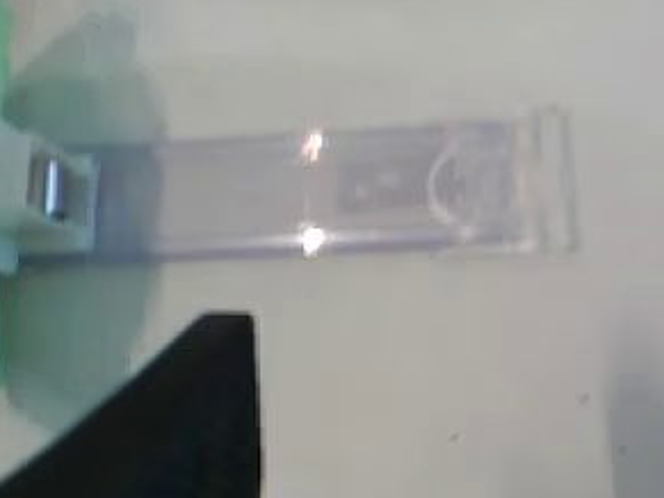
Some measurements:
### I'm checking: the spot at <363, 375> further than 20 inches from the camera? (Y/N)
N

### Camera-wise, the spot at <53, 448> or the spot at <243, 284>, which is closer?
The spot at <53, 448> is in front.

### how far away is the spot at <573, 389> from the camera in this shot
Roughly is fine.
11 inches or so.

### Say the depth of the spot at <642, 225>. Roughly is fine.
Looks like 11 inches.

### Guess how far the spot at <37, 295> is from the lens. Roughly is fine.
It's 12 inches away.

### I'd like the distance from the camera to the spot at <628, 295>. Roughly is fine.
About 11 inches from the camera.

